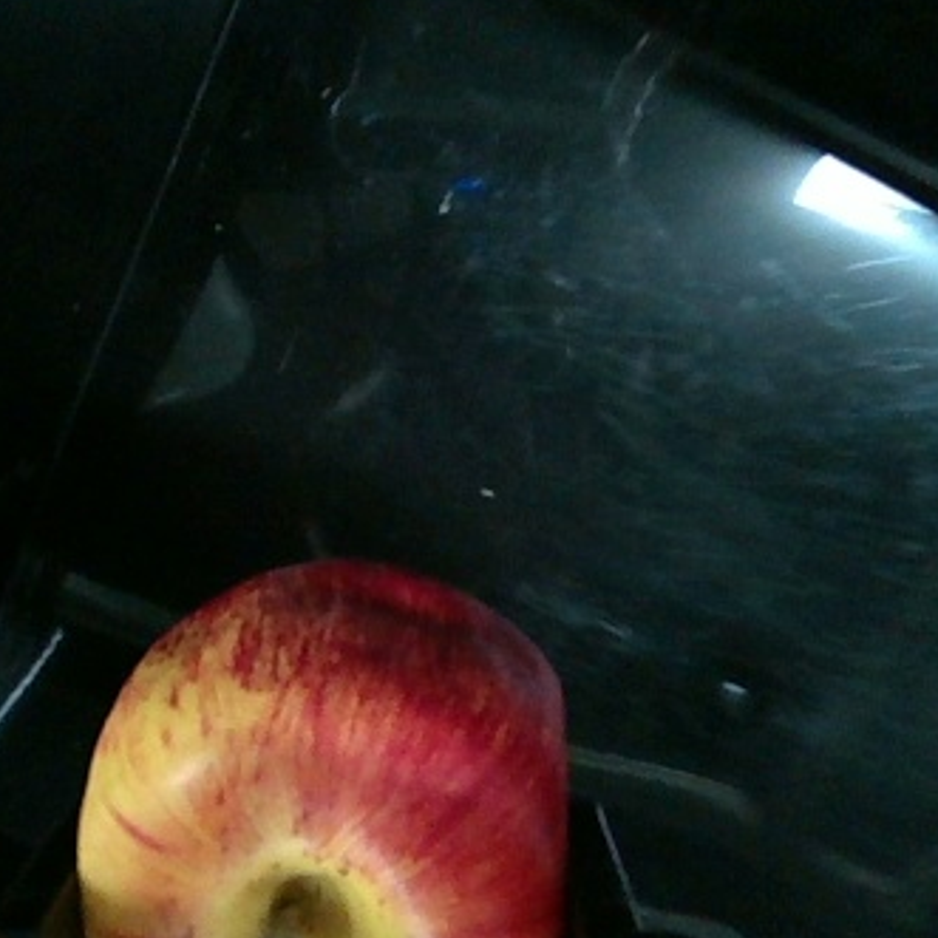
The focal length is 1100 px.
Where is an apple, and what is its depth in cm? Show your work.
Position in the image: (327, 789)
Edges: (77, 851), (565, 851)
Size in the image = 565 - 77 = 488 px
Real size: about 6.0 cm
Depth = focal length * real size / size in the image = 1100 * 6.0 / 488 = 13.5 cm
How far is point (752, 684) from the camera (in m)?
0.231
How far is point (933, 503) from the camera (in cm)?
21.6
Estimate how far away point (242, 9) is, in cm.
20.0
